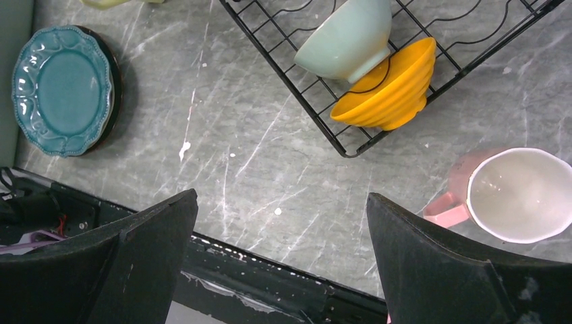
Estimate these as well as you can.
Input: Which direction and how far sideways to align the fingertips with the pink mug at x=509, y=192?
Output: 250 millimetres right
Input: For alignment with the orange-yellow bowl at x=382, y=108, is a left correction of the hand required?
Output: No
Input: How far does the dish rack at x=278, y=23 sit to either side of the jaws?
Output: 13 millimetres left
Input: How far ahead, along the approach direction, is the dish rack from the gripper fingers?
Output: 326 millimetres
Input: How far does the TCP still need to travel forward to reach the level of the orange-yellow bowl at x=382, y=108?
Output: 130 millimetres
